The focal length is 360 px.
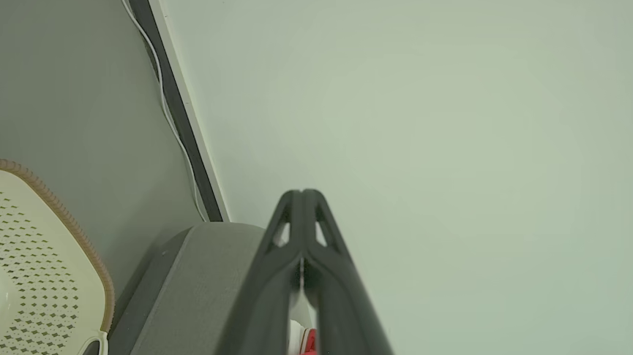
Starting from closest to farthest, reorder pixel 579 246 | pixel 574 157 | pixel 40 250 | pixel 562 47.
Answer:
pixel 40 250 < pixel 562 47 < pixel 574 157 < pixel 579 246

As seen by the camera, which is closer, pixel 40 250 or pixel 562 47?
pixel 40 250

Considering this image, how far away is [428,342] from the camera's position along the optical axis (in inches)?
50.85

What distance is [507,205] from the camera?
2.976 feet

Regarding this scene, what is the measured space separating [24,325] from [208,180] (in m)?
0.583

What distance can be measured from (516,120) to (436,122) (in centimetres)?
16.0

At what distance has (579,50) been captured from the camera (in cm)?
68.8

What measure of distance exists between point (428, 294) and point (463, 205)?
1.182 ft

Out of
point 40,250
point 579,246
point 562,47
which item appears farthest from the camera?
point 579,246

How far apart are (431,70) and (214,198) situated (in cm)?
66.0

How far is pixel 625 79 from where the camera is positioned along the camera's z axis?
70.1 cm

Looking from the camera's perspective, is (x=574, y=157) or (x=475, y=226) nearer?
(x=574, y=157)

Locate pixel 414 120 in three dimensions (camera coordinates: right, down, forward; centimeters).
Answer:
(22.1, -12.9, 82.4)

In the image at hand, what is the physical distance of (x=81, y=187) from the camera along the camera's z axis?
587 millimetres

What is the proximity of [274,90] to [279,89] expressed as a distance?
0.042 feet

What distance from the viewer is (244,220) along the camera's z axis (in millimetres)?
1066

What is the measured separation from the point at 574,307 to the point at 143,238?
1.233 meters

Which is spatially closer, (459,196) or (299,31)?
(299,31)

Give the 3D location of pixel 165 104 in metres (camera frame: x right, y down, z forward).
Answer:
(-0.370, -0.178, 0.844)

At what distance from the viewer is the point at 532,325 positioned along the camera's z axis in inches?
45.89

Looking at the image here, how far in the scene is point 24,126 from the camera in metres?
0.482

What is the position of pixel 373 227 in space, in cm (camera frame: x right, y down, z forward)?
(15.9, 14.3, 101.3)

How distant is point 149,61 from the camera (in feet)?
2.591
